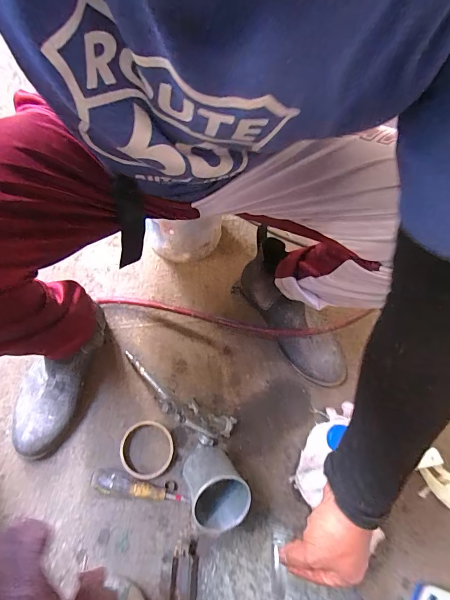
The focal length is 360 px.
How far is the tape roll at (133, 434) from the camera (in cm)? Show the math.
Edges: (146, 420), (146, 481)
Actual size across the view ≈ 9.8 cm
Size in the image = 481 - 420 = 61 px
Depth = focal length × actual size / size in the image = 360 × 9.8 / 61 = 57.8 cm
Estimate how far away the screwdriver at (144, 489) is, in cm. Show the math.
Edges: (91, 483), (185, 497)
Actual size across the view ≈ 14.6 cm
Size in the image = √((185 - 91)² + (497 - 483)²) = 95 px
Depth = focal length × actual size / size in the image = 360 × 14.6 / 95 = 55.3 cm
